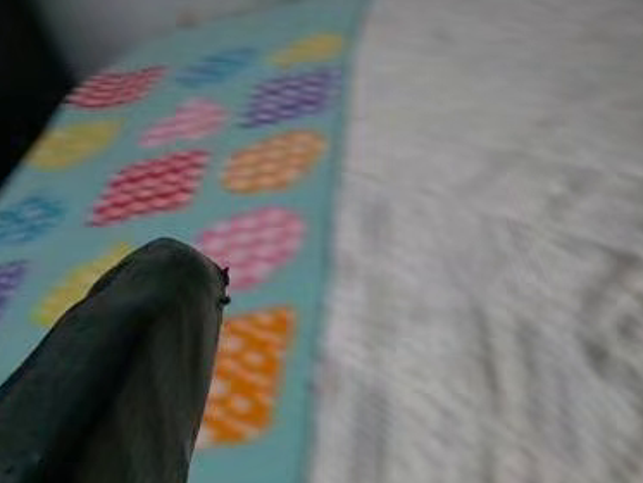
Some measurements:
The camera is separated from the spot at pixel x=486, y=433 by 44 centimeters.
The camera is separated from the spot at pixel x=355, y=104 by 90 centimeters.
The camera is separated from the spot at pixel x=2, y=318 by 75 centimeters.
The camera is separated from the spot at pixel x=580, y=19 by 90 centimeters.
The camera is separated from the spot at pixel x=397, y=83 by 91 centimeters.
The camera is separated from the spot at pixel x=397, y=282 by 59 centimeters.
